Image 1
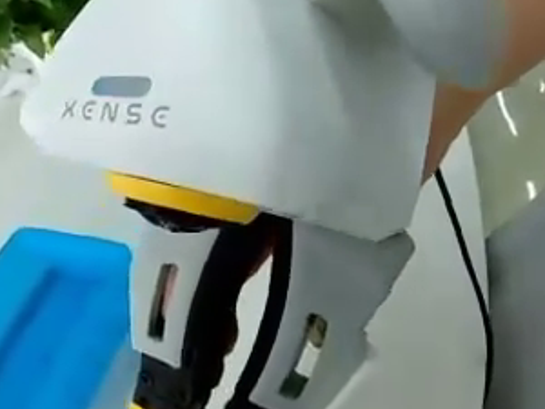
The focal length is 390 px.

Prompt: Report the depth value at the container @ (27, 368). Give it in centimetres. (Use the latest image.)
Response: Looks like 22.3 centimeters.

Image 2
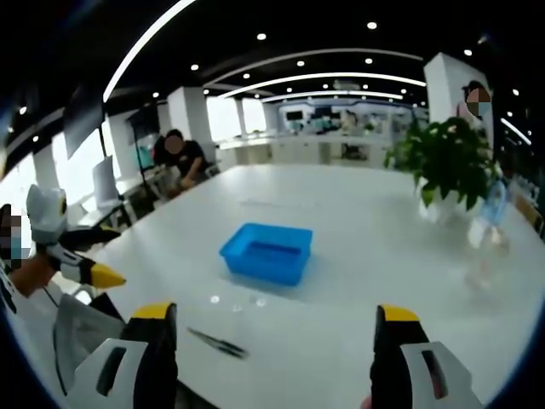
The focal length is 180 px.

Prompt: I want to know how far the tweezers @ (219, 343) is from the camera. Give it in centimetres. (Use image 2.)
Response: Around 22.5 centimeters.

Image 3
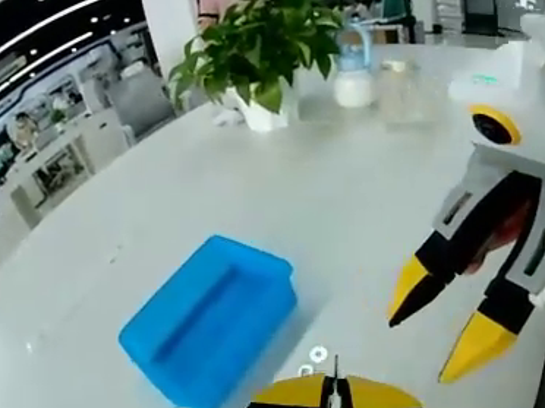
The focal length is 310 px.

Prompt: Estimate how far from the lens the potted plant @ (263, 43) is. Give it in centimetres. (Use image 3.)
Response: 52.3 centimeters, roughly.

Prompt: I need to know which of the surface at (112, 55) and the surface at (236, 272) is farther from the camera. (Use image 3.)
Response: The surface at (112, 55).

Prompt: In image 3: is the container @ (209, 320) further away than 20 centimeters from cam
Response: Yes

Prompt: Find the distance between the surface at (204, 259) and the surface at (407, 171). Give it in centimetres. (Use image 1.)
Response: 6.9 centimeters

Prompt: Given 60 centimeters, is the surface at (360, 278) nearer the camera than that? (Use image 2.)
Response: Yes

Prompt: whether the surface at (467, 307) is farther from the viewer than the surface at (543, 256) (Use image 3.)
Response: Yes

